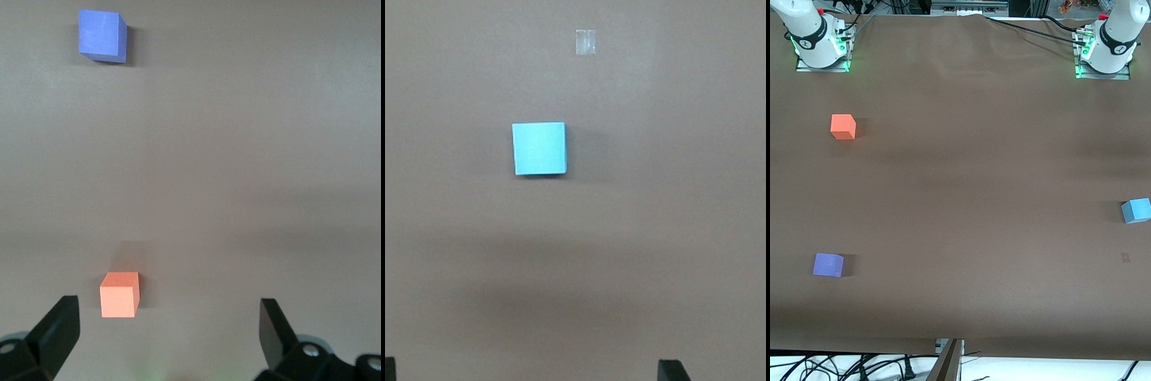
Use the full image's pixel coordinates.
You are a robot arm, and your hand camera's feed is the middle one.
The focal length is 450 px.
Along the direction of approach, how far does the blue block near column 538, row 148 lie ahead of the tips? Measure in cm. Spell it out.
Thirty-eight centimetres.

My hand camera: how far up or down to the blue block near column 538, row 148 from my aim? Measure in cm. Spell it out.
Nine centimetres up.

